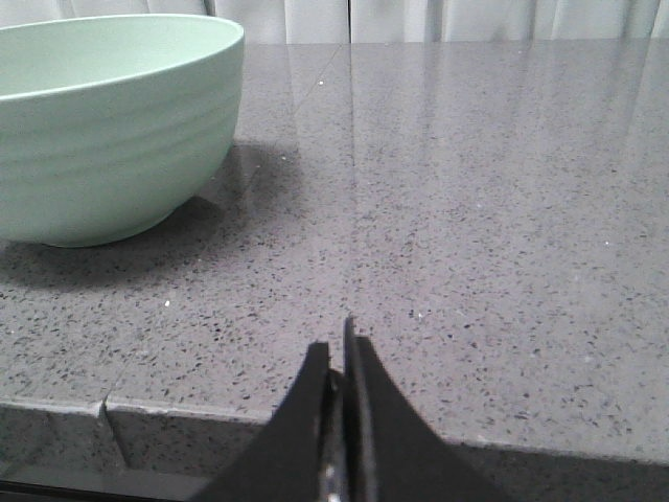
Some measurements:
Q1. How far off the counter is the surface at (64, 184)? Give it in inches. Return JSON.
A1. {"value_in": 2.2}

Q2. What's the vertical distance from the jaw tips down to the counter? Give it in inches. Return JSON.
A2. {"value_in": 2.3}

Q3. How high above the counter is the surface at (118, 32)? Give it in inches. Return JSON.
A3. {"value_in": 3.3}

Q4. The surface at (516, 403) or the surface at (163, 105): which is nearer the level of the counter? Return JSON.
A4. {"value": "surface at (516, 403)"}

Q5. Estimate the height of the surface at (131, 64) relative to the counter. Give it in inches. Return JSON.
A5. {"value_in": 2.5}

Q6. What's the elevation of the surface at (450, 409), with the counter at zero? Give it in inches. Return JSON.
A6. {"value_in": 0.0}

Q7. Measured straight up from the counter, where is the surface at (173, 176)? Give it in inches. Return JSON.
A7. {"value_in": 1.7}

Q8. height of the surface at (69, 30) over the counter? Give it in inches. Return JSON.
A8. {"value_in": 3.5}

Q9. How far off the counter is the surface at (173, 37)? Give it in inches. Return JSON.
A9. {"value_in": 3.2}

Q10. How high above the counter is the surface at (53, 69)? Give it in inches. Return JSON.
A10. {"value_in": 2.6}

